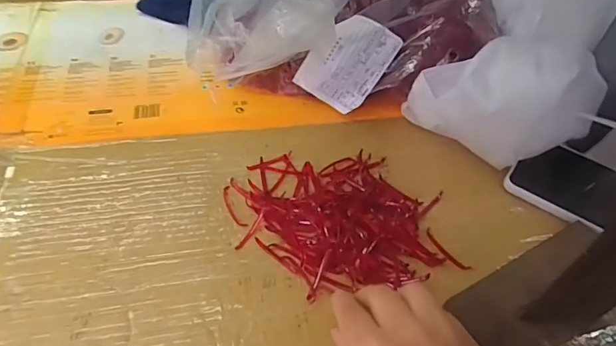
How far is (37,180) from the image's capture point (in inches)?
14.45

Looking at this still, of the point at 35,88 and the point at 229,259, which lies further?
the point at 35,88

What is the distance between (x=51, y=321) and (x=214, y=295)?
11.0 cm

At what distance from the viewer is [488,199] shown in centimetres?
38.9

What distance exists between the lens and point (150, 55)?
496 millimetres

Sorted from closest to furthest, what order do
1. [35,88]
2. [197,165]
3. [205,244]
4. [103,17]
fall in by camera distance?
[205,244] < [197,165] < [35,88] < [103,17]

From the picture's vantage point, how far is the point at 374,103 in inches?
17.52

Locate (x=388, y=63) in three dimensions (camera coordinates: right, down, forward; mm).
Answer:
(79, -108, 428)

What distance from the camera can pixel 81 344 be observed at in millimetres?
284

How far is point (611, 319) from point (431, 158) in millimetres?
187

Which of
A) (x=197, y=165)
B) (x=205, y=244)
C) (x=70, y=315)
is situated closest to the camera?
(x=70, y=315)

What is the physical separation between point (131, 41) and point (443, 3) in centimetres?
35.3

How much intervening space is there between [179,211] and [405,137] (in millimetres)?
226

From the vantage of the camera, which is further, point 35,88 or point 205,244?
point 35,88

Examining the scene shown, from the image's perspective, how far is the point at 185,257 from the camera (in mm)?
330

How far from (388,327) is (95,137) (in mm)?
321

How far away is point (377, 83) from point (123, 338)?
1.044 ft

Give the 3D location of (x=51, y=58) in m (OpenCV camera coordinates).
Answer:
(-0.285, -0.128, 0.477)

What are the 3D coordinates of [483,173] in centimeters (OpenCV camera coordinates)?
(16.1, 0.1, 39.7)

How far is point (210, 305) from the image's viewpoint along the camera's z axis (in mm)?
307

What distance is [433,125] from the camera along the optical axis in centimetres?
39.6

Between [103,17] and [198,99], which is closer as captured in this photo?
[198,99]

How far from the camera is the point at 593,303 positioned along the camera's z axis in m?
0.280
